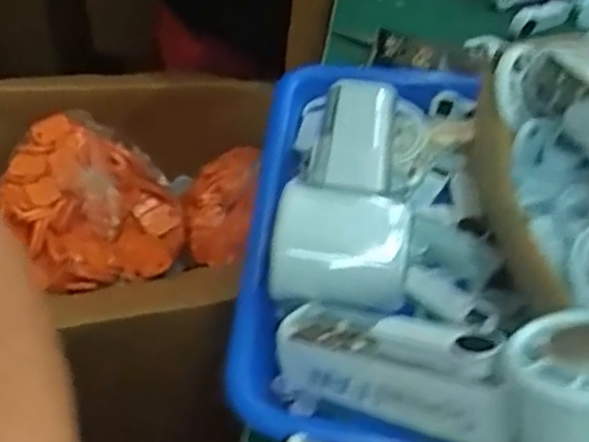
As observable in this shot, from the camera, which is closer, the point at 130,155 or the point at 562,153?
the point at 562,153

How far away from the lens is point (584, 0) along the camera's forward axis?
552mm

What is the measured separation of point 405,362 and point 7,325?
0.506 feet

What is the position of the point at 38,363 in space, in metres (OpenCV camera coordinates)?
(-0.099, 0.055, 0.277)

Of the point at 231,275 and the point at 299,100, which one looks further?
the point at 231,275

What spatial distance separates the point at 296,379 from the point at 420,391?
61 millimetres

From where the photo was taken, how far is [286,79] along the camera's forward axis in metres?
0.450

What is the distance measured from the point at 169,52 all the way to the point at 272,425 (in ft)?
2.932

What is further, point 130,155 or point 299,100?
point 130,155

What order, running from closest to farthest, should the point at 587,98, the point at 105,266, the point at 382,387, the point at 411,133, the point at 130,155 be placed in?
the point at 382,387, the point at 587,98, the point at 411,133, the point at 105,266, the point at 130,155

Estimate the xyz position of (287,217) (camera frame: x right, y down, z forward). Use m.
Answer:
(-0.004, -0.001, 0.339)

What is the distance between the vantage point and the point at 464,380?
26.6 centimetres

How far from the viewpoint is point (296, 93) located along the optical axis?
1.487 feet

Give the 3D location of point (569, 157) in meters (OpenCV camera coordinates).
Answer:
(0.124, -0.028, 0.353)

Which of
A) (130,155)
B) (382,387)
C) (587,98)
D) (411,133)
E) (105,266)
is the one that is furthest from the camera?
(130,155)

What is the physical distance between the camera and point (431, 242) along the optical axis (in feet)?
1.243

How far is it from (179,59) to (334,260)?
0.840 m

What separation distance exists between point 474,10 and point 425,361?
0.377 m

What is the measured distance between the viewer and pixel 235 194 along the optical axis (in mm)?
800

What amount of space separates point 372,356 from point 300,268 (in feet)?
0.196

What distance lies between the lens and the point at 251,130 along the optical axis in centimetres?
86.1

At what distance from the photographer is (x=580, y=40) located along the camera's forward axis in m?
0.376

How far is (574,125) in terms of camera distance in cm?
34.6
